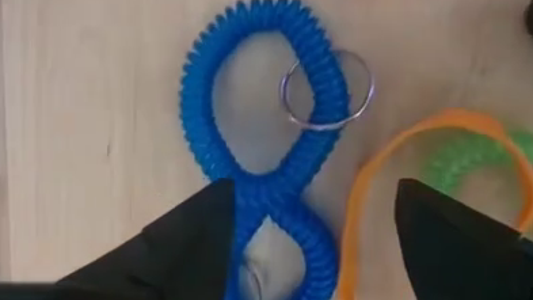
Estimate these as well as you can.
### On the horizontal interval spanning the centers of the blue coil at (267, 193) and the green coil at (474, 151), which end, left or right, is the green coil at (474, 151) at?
right

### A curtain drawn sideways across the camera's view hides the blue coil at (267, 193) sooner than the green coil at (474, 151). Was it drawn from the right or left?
left

